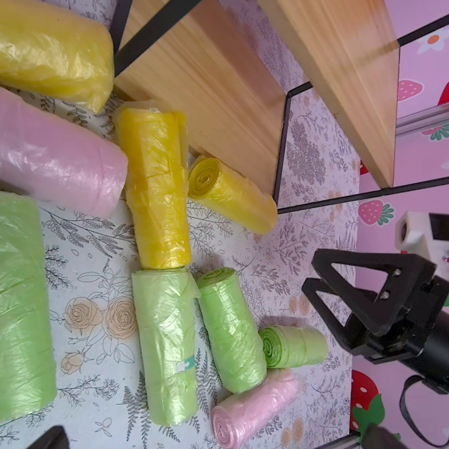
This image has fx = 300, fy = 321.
Compared with the yellow roll near (19, 41), which side edge of the frame is the light green roll near (165, 289) farther from, left or right?
Left
Taking the top-left corner as the origin, which would have the minimum y pixel coordinate, the yellow roll near (19, 41) or the light green roll near (165, 289)?
The yellow roll
In the horizontal range covered by the light green roll near (165, 289) and the yellow roll near (19, 41), is the light green roll near (165, 289) at the left or right end?
Right
